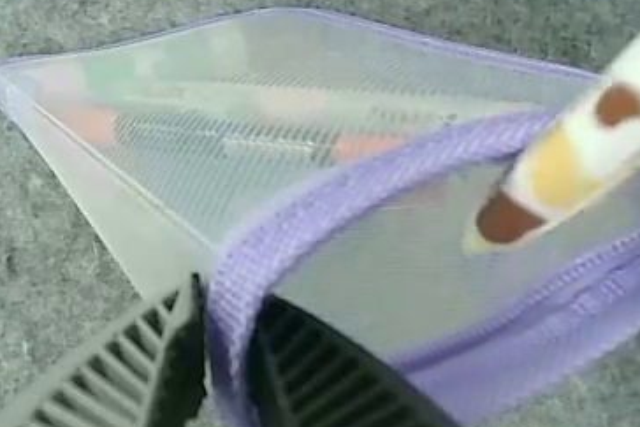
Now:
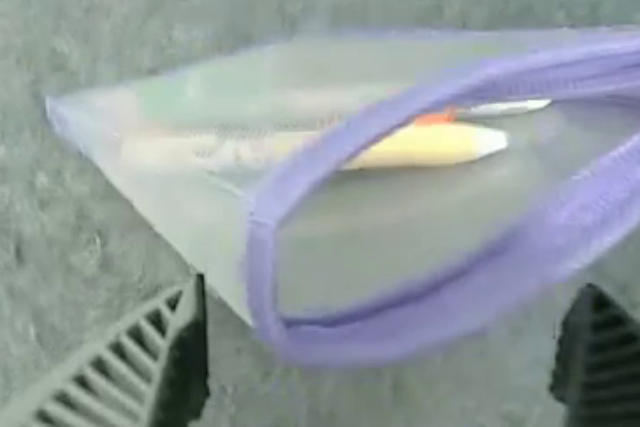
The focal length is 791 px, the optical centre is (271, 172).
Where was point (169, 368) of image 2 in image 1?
on the gripper
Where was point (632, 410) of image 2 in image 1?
on the gripper
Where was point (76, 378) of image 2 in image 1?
on the gripper
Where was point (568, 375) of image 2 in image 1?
on the gripper
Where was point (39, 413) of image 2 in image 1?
on the gripper
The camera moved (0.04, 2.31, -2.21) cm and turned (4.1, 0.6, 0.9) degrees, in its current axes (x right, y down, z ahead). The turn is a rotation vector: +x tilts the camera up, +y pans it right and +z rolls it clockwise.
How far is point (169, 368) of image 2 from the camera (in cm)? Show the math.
Same point in image 1: it moves with the camera, so can't triangulate
Estimated depth ~ 10.5 cm
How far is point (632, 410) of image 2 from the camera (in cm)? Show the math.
Same point in image 1: it moves with the camera, so can't triangulate
Estimated depth ~ 8.8 cm
